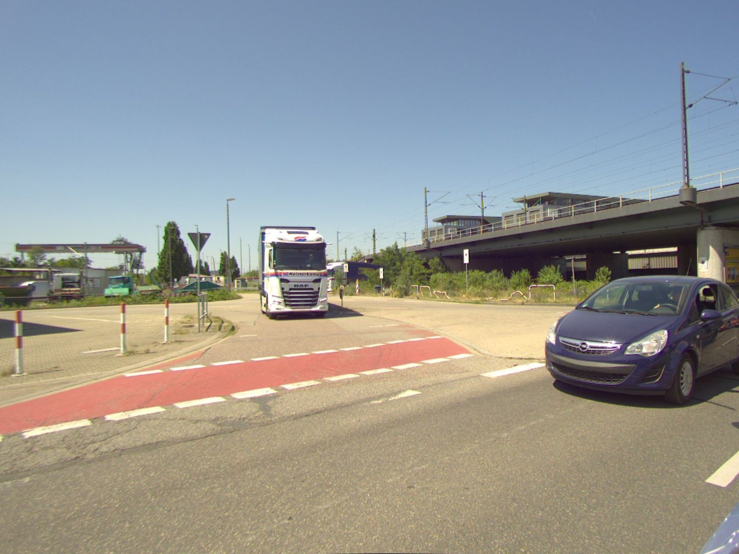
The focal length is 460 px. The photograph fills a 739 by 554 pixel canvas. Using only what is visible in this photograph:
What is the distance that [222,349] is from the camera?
10049 mm

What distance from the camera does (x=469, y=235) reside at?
58.4 m

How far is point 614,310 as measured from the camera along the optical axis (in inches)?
235

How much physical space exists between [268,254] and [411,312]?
697cm

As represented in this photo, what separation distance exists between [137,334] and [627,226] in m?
37.0

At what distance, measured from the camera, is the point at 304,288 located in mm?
19329

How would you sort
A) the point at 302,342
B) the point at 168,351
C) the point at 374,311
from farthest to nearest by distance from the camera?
the point at 374,311
the point at 302,342
the point at 168,351

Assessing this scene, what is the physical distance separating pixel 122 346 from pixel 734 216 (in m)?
34.9

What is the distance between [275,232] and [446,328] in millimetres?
9283

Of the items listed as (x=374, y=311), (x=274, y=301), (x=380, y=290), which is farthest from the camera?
(x=380, y=290)

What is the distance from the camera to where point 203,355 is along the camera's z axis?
915 cm

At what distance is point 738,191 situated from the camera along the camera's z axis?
87.2 feet

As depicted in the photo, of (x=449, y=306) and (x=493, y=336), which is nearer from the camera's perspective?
(x=493, y=336)

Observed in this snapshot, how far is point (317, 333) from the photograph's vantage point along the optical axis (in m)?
12.9

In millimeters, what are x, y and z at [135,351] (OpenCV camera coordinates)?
(-4937, 1501, 9896)

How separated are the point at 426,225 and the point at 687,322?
213 feet

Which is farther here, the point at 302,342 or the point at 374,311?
the point at 374,311

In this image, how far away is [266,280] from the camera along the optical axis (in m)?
22.1

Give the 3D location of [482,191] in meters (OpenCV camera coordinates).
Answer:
(18.51, -13.46, 74.26)

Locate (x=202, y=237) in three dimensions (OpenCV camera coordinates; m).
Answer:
(-6.38, -1.43, 17.85)

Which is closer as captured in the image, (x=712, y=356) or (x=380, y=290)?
(x=712, y=356)

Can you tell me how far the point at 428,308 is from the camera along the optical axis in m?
24.7

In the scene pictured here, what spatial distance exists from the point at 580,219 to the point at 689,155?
10986 millimetres
